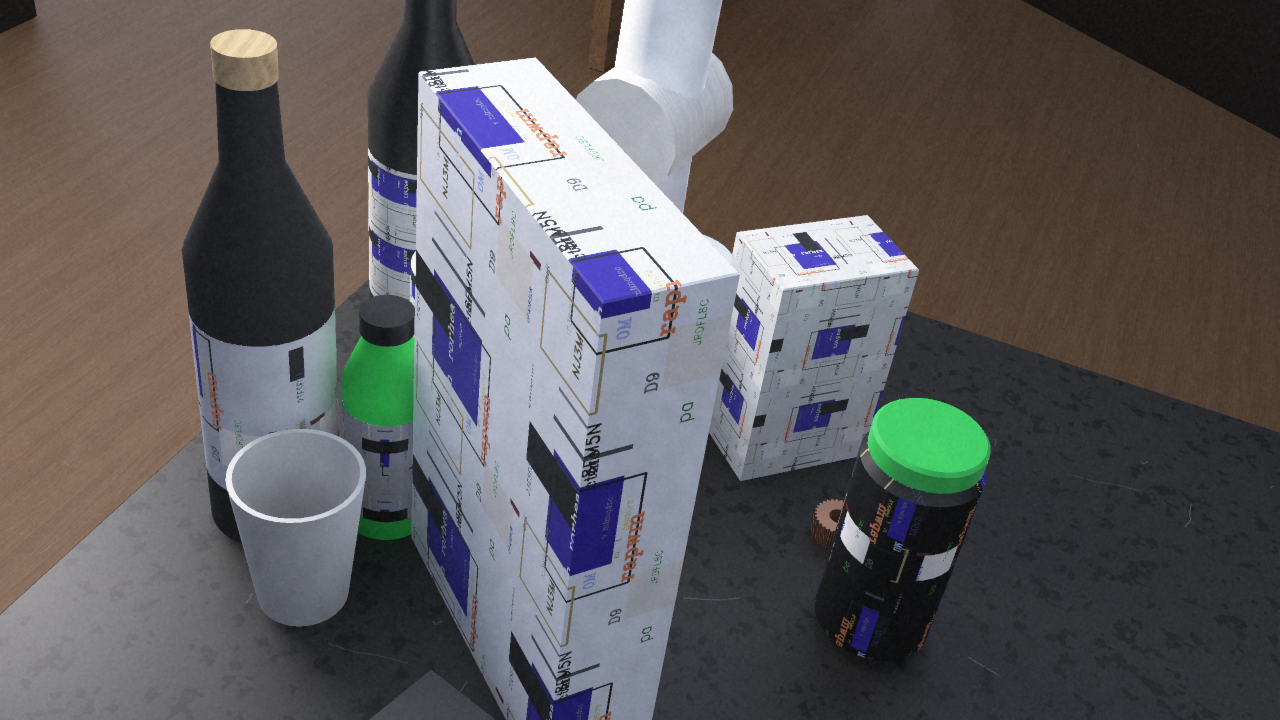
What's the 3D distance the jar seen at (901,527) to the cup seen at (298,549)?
about 31.4 cm
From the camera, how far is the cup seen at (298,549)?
about 69.0 cm
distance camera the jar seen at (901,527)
about 69.7 cm
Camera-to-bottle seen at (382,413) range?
about 73.5 cm
